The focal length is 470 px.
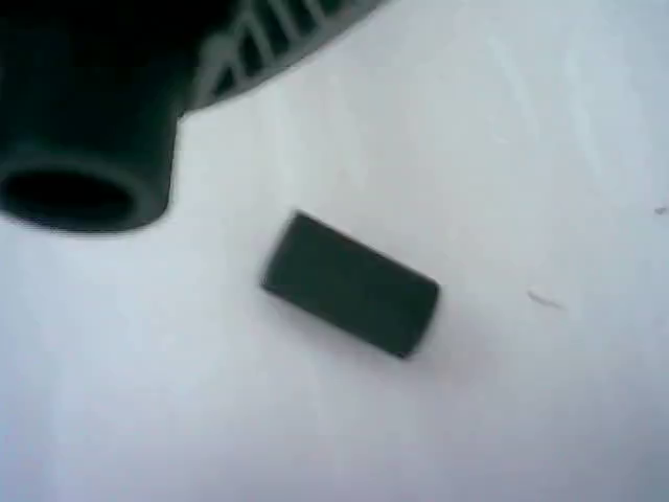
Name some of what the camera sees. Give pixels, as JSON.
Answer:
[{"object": "black sleeve", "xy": [350, 282]}]

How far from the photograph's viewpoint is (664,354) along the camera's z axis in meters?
0.239
